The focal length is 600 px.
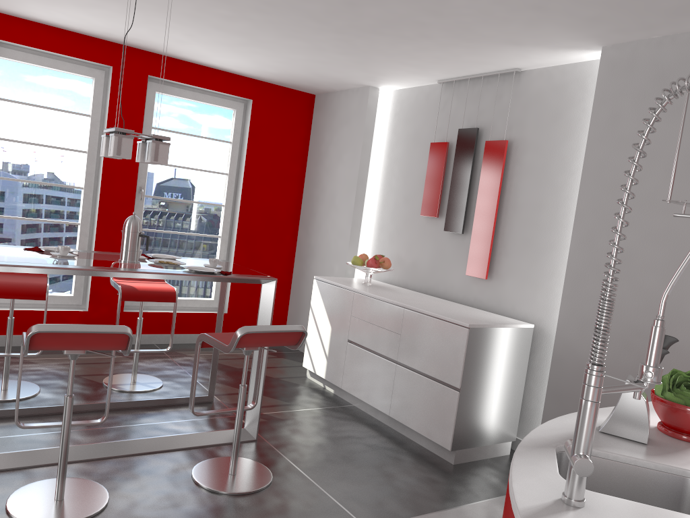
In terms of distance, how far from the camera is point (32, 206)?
4.96 m

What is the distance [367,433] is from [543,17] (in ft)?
8.99

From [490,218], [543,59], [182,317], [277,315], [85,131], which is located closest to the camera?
[543,59]

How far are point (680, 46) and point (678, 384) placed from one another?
203 cm

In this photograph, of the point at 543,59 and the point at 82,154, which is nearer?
the point at 543,59

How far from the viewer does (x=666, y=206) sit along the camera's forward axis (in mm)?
3124

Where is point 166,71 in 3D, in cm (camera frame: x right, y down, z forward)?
(-158, -166, 530)

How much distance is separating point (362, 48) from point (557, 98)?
4.51 ft

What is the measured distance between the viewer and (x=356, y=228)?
5.51m

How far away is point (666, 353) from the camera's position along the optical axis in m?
1.75

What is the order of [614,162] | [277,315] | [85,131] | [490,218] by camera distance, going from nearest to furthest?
[614,162] → [490,218] → [85,131] → [277,315]

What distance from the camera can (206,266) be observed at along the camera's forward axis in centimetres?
360

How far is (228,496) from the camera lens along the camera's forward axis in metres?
2.92

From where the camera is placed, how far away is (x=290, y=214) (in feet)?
20.3

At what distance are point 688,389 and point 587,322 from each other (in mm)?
1542

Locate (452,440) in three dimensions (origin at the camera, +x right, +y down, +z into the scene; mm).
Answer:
(654, 1105, 3637)

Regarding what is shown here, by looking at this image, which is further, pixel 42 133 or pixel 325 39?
pixel 42 133

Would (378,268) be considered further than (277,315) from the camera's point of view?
No

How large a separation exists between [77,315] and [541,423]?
3.85m

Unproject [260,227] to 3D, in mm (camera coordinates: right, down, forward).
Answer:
(-852, -316, 6018)

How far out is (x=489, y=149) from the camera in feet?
14.3

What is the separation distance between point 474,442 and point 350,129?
10.2 feet

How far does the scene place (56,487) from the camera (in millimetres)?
2650
